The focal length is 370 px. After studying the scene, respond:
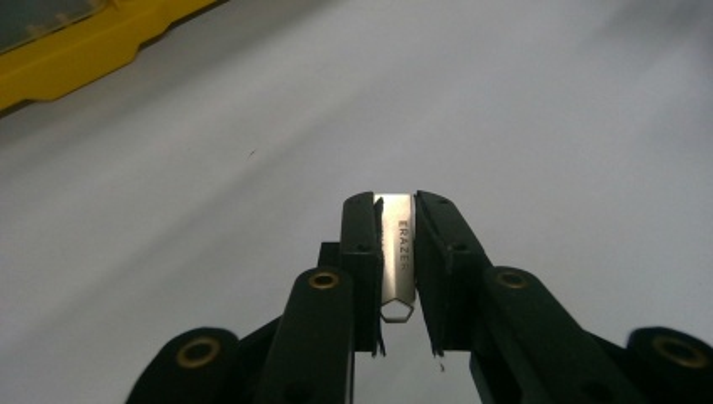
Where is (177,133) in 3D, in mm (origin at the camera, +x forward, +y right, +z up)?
(198, -98, 37)

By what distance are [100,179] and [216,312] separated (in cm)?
9.4

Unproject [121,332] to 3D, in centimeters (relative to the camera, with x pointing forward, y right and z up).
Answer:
(15.1, -9.9, -5.4)

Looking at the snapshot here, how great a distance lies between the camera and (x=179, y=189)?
18.3 centimetres

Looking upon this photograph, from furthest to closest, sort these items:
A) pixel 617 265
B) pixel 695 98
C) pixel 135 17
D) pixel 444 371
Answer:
pixel 695 98 > pixel 135 17 > pixel 617 265 > pixel 444 371

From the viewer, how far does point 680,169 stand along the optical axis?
210 mm

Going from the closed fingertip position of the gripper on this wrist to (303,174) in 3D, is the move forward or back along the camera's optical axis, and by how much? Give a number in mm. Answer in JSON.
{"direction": "forward", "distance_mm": 78}

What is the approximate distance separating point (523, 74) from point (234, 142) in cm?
18.7

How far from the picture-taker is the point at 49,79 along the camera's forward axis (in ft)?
0.63

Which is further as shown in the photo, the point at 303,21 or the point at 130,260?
the point at 303,21

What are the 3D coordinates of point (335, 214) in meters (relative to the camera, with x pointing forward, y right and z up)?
(0.183, -0.011, -0.006)

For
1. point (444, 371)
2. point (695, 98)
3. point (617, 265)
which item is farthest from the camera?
point (695, 98)

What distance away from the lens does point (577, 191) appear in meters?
0.20

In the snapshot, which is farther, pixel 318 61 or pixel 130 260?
pixel 318 61

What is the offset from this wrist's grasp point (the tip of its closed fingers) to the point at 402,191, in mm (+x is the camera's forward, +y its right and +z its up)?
(78, 14, 13)

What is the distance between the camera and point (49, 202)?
0.17 m

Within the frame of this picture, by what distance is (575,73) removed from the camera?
0.793 feet

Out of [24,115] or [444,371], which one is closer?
[444,371]

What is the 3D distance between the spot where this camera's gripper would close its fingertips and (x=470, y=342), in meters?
0.04

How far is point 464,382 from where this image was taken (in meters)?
0.15

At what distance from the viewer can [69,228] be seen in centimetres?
17.0

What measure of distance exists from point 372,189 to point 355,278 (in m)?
0.12

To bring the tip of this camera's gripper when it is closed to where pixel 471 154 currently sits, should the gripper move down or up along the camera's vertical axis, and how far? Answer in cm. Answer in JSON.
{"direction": "up", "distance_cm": 3.5}

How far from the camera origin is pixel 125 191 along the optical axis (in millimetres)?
181

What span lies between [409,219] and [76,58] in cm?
21.0

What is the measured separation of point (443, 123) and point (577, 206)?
3.36 inches
